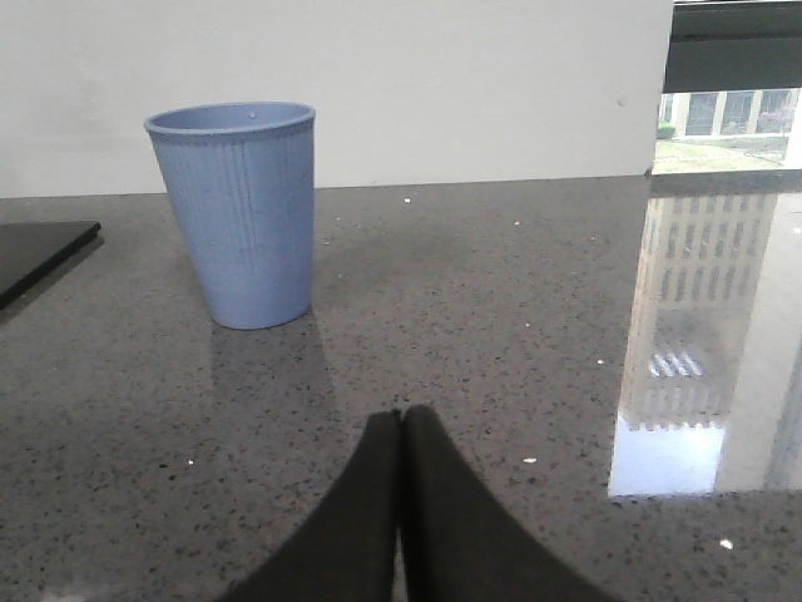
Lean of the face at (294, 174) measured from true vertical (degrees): 7
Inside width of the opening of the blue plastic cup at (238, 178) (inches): 3
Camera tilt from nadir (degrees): 64
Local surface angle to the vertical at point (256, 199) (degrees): 8
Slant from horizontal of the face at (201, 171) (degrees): 82
